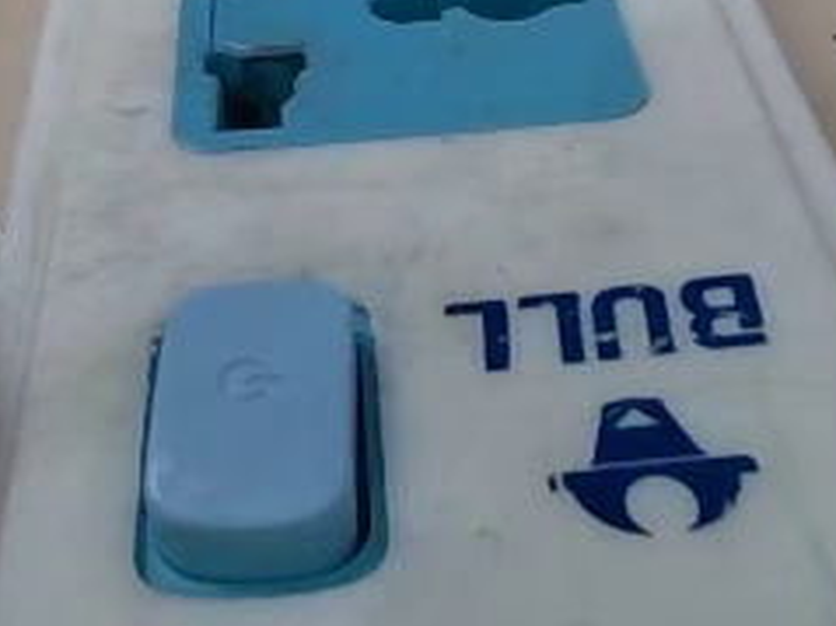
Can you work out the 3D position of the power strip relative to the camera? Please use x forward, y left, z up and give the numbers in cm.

(6.9, -0.8, -1.7)

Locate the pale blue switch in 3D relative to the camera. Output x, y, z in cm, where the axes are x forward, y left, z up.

(6.6, 0.3, -1.6)

